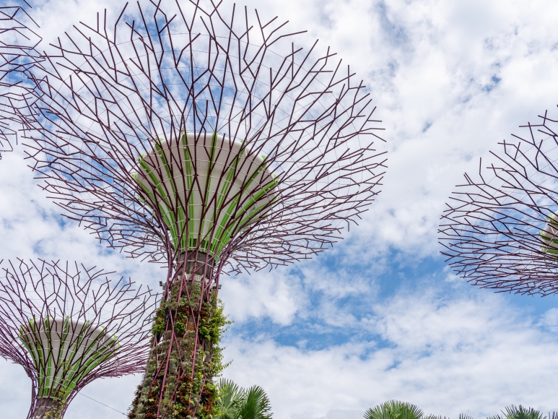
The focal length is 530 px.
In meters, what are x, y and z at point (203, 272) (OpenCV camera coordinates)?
(-1.86, 1.56, 13.18)

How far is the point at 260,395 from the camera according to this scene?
16.5 metres

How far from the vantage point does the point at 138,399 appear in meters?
11.6

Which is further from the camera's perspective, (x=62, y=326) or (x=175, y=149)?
(x=62, y=326)

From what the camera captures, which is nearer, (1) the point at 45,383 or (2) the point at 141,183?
(2) the point at 141,183

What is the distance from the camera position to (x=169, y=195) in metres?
13.8

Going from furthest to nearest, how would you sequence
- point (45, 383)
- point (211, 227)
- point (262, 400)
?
point (45, 383) → point (262, 400) → point (211, 227)

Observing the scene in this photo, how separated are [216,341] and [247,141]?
4.89 m

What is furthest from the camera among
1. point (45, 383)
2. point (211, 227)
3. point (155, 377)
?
point (45, 383)

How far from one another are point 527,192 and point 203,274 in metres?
9.56

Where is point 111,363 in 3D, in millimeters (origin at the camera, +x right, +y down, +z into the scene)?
(-7141, 6538, 22761)

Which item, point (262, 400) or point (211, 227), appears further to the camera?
point (262, 400)

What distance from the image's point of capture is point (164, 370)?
11625 mm

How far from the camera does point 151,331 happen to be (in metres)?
12.5

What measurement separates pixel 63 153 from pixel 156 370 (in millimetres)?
6704

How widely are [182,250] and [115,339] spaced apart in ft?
36.6

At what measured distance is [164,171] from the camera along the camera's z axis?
14.1 meters

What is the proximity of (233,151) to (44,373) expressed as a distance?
13841 millimetres

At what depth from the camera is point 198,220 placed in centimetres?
1375

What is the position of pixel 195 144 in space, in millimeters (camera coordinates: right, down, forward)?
(-2034, -1584, 13008)

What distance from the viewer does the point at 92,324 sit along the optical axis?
22535 mm

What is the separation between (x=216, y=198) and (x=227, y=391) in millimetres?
6606

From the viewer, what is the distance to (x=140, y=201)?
1472 cm
